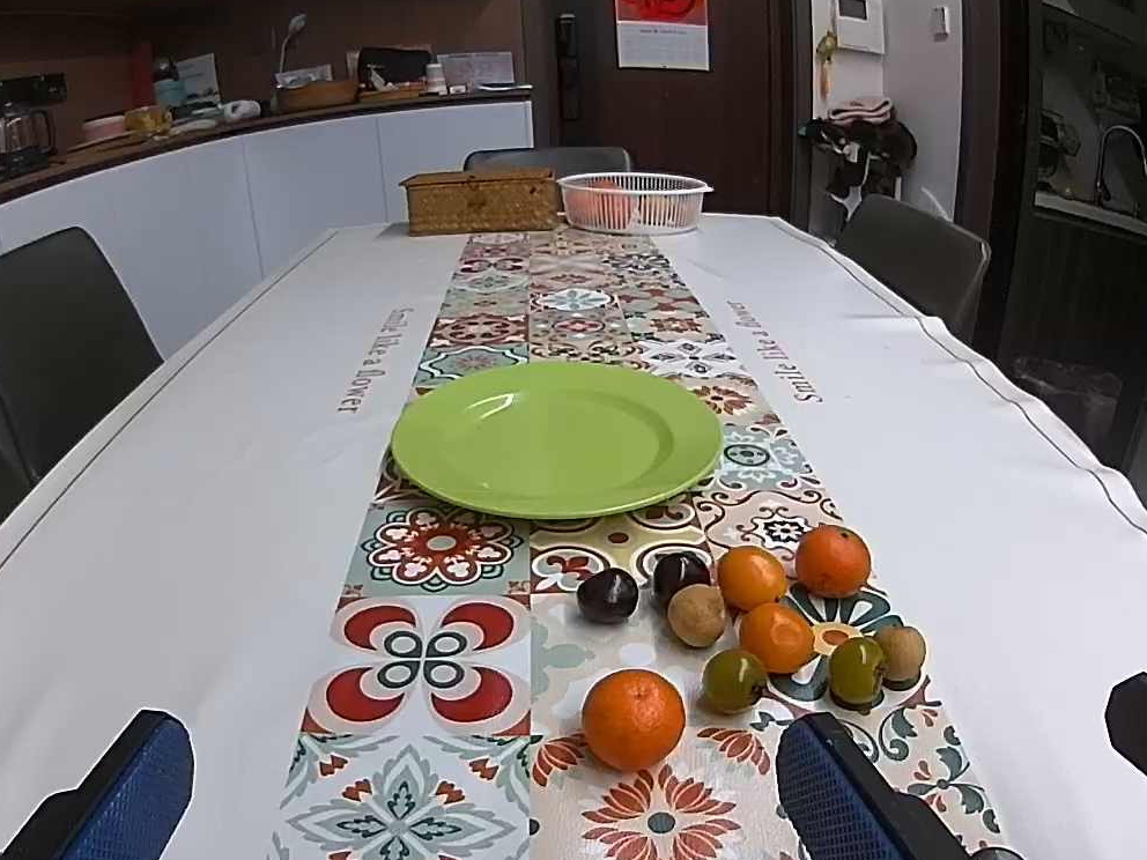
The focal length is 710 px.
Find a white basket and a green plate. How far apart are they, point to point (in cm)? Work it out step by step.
White basket: at (598, 201), depth ≈ 107.2 cm
Green plate: at (547, 436), depth ≈ 49.4 cm
Gap in the image plane ≈ 47.8 cm
Depth gap = 107.2 - 49.4 = 57.8 cm
Total distance = √(gap in the image plane² + depth gap²) = √(47.8² + 57.8²) = 75.0 cm
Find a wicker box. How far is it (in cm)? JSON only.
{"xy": [495, 195], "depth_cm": 110.7}
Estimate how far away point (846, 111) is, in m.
1.83
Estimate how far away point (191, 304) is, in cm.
165.2
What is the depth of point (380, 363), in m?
0.65
